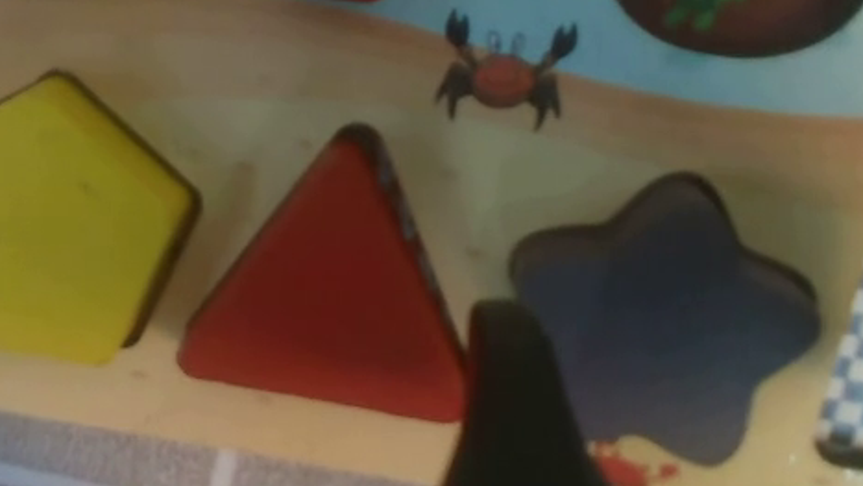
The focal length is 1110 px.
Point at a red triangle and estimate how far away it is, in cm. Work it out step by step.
Pixel: (328, 313)
Edge pixels: (318, 398), (367, 131)
Span in the image = √((367 − 318)² + (398 − 131)²) = 271 px
Physical span ≈ 3.5 cm
Distance = focal length × physical span / span in the image = 1110 × 3.5 / 271 = 14.3 cm
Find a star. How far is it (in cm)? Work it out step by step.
Pixel: (668, 318)
Edge pixels: (624, 209), (739, 445)
Span in the image = √((739 − 624)² + (445 − 209)²) = 263 px
Physical span ≈ 3.2 cm
Distance = focal length × physical span / span in the image = 1110 × 3.2 / 263 = 13.5 cm
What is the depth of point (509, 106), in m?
0.136
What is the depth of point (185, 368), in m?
0.144
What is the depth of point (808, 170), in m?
0.134
